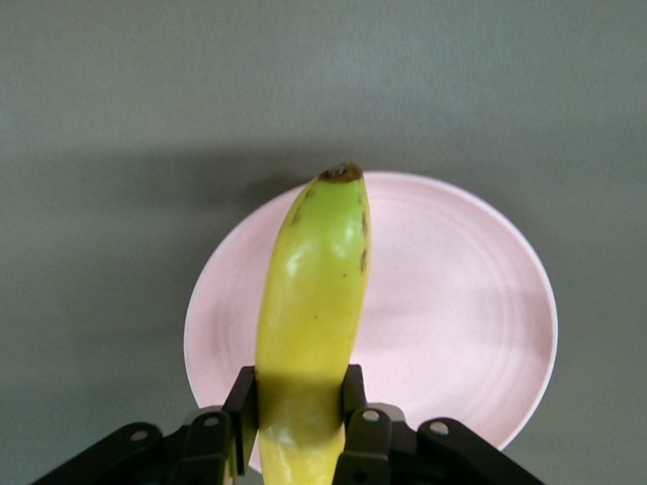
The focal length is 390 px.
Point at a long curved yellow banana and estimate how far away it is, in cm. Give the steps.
Pixel: (317, 275)
Opposite edges: (260, 316), (356, 330)
Size in pixels = sqrt((356 - 260)^2 + (330 - 316)^2) = 97 px
Real size ≈ 3.4 cm
Distance from the camera = focal length * real size / size in pixels = 390 * 3.4 / 97 = 13.7 cm
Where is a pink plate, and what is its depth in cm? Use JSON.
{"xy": [457, 338], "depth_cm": 22.3}
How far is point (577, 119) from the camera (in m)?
0.196
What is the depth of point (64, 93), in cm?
19.1
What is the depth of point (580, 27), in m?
0.184
